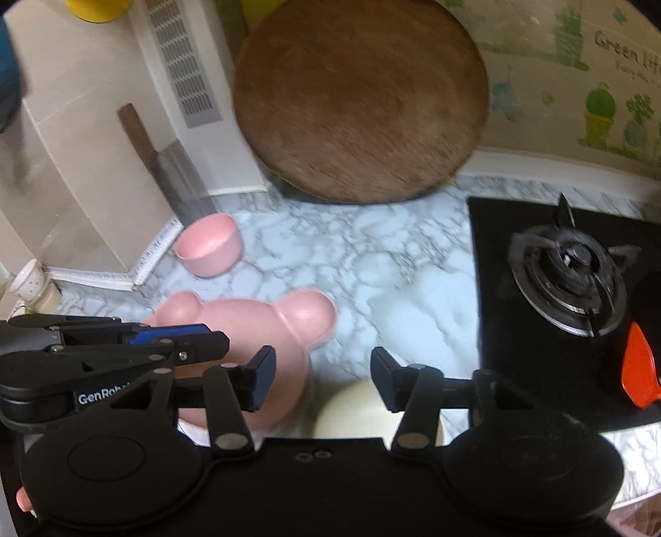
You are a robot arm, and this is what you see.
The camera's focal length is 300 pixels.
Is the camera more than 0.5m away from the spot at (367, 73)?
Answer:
No.
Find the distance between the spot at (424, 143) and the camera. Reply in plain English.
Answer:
0.422m or so.
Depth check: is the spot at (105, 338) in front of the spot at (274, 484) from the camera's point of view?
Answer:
No.
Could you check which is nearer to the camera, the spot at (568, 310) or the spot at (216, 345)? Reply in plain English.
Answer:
The spot at (216, 345).
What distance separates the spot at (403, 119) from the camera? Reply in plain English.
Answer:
It's roughly 0.397m from the lens.
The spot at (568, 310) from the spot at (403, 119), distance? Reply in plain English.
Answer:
I get 0.352m.
